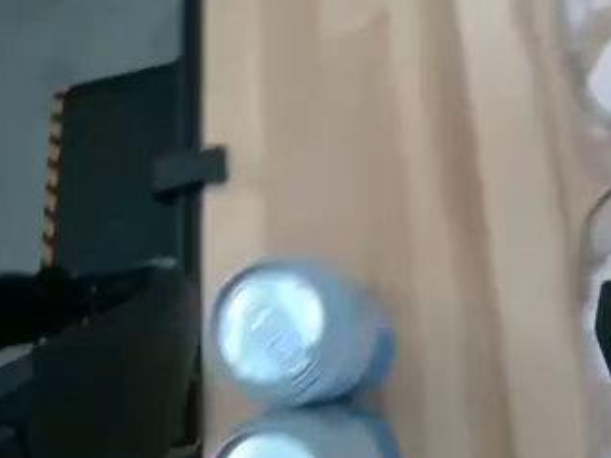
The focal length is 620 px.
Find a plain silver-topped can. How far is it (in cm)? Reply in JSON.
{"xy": [302, 338], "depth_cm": 25.3}
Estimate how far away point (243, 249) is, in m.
0.402
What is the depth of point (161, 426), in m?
0.090
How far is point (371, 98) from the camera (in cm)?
40.8
